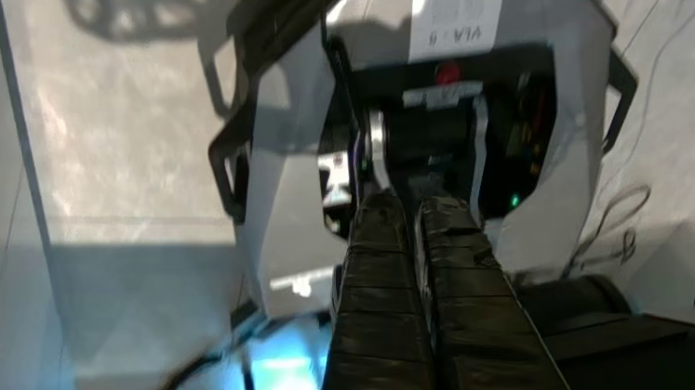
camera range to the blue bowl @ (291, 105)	blue bowl not found
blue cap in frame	no
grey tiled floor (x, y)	(120, 122)
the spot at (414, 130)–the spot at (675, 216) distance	40 inches
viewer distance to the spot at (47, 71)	35 inches
